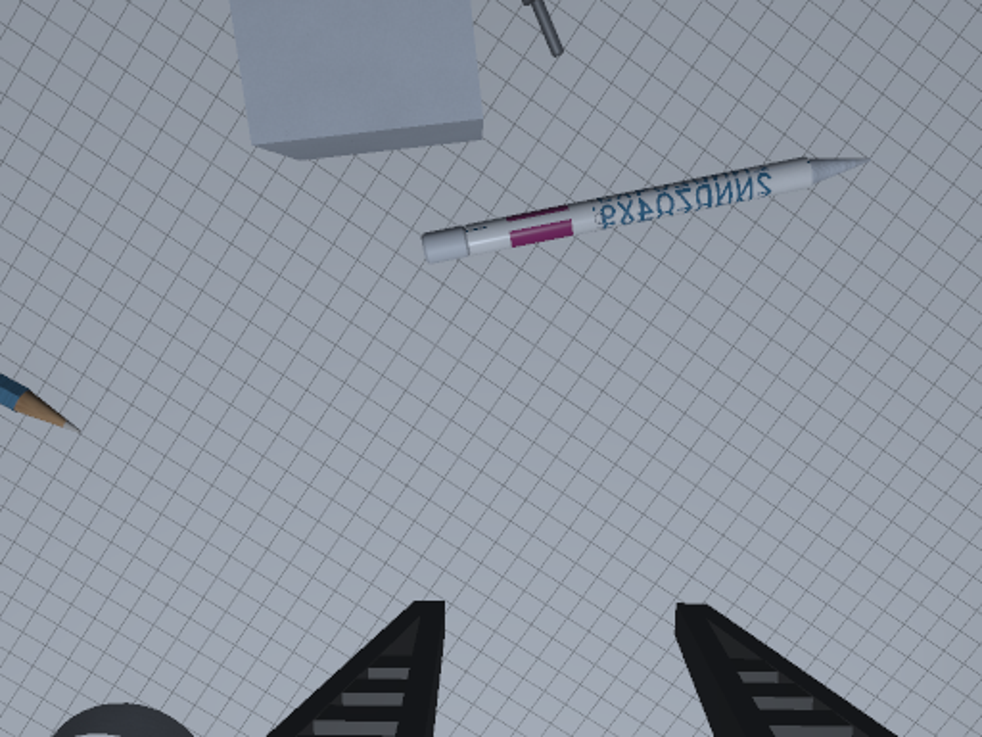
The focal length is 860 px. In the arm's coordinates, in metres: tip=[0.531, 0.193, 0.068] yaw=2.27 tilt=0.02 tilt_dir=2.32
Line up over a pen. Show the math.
Pen: at (631, 208)
Going straight down, the gripper lands at: (514, 395)
Offset right in the image ≈ 0.036 m
Offset up in the image ≈ 0.063 m
Image right, in the arm's axes = (cos(yaw), sin(yaw)) = (cos(2.27), sin(2.27)) = (-0.644, 0.765)
Image up, in the arm's axes = (-sin(yaw), cos(yaw)) = (-0.765, -0.644)
Move = offset right × image right + offset up × image up = 0.036 × (-0.644, 0.765) + 0.063 × (-0.765, -0.644) = (-0.071, -0.013) m
Target = tip + move = (0.531, 0.193) + (-0.071, -0.013) = (0.460, 0.180) m
Length of the move = √((-0.071)² + (-0.013)²) = 0.072 m
Lined up already (within 0.02 m)? 0.072 ≥ 0.02, so no
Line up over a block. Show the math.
Block: at (357, 75)
Going straight down, the gripper lands at: (514, 395)
Offset right in the image ≈ -0.044 m
Offset up in the image ≈ 0.094 m
Image right, in the arm's axes = (cos(yaw), sin(yaw)) = (cos(2.27), sin(2.27)) = (-0.644, 0.765)
Image up, in the arm's axes = (-sin(yaw), cos(yaw)) = (-0.765, -0.644)
Move = offset right × image right + offset up × image up = -0.044 × (-0.644, 0.765) + 0.094 × (-0.765, -0.644) = (-0.044, -0.094) m
Target = tip + move = (0.531, 0.193) + (-0.044, -0.094) = (0.487, 0.099) m
Length of the move = √((-0.044)² + (-0.094)²) = 0.104 m
Lined up already (within 0.02 m)? 0.104 ≥ 0.02, so no
